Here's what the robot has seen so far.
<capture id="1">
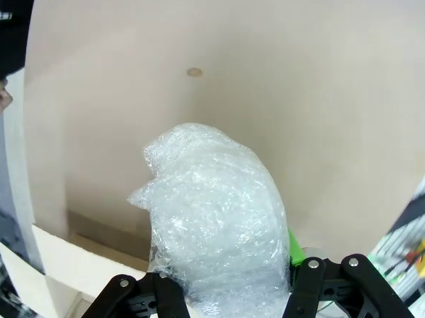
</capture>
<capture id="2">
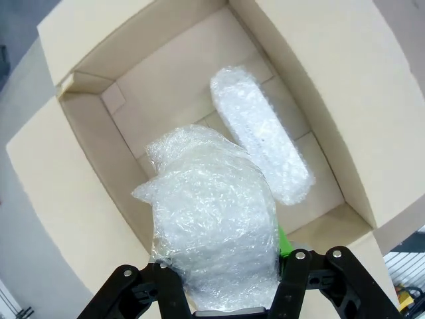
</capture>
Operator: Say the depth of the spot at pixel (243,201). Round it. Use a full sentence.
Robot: The distance from the camera to the spot at pixel (243,201) is 10 centimetres.
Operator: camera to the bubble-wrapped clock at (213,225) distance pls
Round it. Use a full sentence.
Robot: The picture puts the bubble-wrapped clock at (213,225) at a depth of 10 centimetres.
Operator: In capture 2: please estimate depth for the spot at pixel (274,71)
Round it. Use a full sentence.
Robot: The camera is separated from the spot at pixel (274,71) by 31 centimetres.
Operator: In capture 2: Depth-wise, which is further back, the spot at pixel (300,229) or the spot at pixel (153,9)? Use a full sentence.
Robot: Of the spot at pixel (300,229) and the spot at pixel (153,9), the camera is farther from the spot at pixel (300,229).
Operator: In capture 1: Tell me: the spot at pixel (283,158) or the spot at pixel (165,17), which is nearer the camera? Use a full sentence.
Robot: Between the spot at pixel (283,158) and the spot at pixel (165,17), the lens is nearest to the spot at pixel (165,17).
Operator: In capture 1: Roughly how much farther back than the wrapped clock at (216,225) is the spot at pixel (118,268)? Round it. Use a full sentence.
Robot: Subtracting the depth of the wrapped clock at (216,225) from that of the spot at pixel (118,268) gives 17 centimetres.
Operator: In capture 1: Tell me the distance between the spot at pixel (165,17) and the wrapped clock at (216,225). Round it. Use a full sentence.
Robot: The distance from the spot at pixel (165,17) to the wrapped clock at (216,225) is 24 centimetres.
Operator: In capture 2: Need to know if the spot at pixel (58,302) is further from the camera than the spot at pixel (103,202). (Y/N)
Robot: Y.
